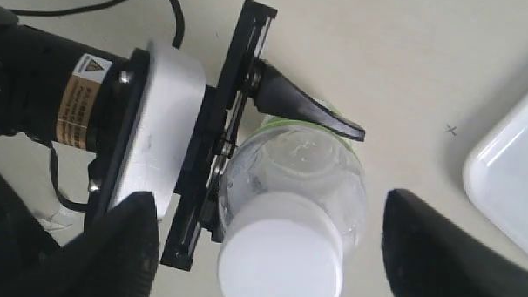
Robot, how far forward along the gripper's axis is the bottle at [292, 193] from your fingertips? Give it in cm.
3.0 centimeters.
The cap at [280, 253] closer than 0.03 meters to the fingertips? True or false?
True.
